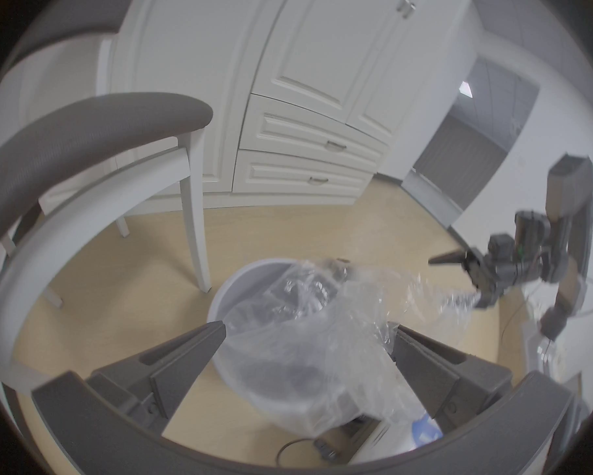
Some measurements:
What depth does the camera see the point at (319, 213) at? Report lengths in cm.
I'd say 89.8 cm.
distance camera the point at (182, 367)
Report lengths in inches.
Around 2.0 in.
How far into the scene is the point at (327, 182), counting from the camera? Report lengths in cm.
The depth is 83.7 cm.
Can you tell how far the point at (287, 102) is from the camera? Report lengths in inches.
Its depth is about 18.2 in.
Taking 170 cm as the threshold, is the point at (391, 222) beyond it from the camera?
no
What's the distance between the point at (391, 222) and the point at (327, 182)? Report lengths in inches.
Somewhere around 26.1 in.
